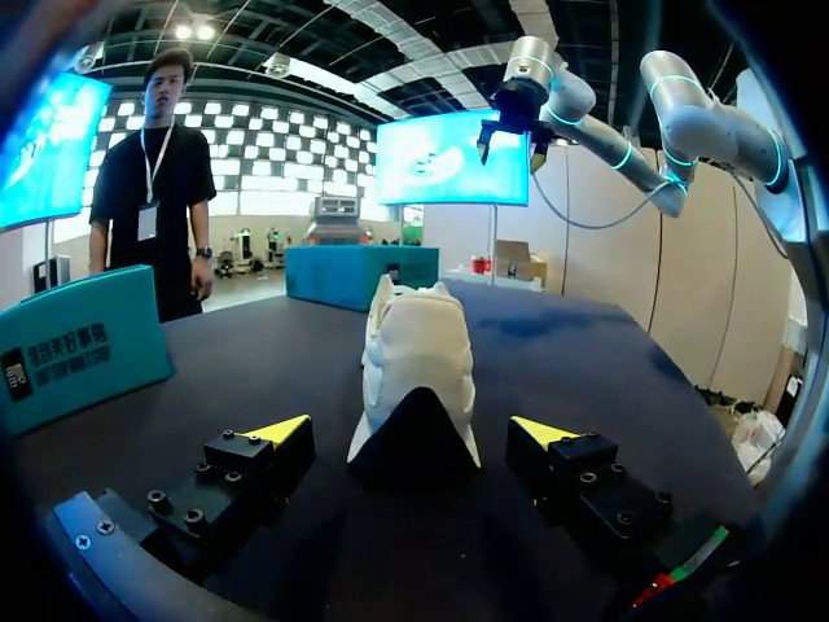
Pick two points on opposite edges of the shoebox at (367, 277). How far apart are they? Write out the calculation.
Real size ≈ 44.2 cm
Endpoints: (286, 277), (437, 277)
Size in pixels = 437 - 286 = 151 px
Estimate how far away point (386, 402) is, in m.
0.14
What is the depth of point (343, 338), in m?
0.43
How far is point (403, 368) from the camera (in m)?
0.14
